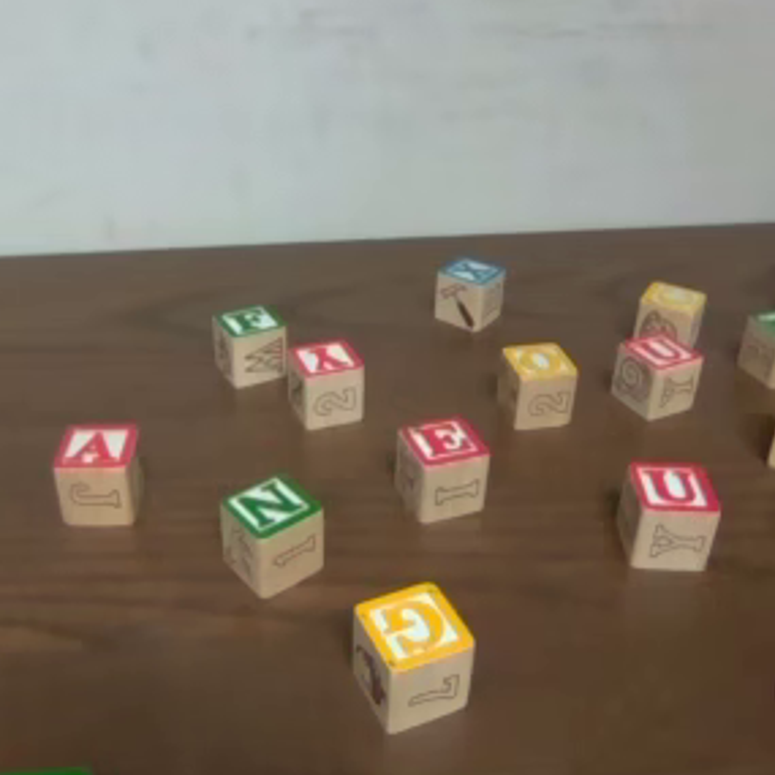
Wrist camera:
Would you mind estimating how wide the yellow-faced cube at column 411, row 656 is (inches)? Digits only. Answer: 1.5
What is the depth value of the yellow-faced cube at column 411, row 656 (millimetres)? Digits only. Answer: 273
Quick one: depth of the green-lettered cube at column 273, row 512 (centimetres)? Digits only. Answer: 33.0
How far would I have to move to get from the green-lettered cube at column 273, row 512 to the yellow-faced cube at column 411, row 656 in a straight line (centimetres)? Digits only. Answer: 8.2
